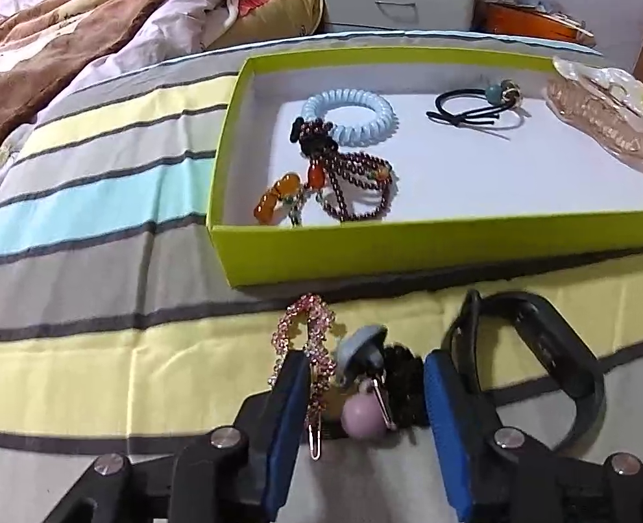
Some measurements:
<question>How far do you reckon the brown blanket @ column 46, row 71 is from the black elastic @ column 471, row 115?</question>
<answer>Roughly 626 mm.</answer>
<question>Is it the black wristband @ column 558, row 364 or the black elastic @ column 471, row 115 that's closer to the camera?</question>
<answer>The black wristband.</answer>
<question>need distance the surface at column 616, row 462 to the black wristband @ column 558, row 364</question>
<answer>Roughly 68 mm.</answer>
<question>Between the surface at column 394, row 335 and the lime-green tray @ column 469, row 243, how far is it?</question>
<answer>Roughly 44 mm.</answer>
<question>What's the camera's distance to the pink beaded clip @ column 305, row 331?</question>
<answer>Roughly 145 mm.</answer>
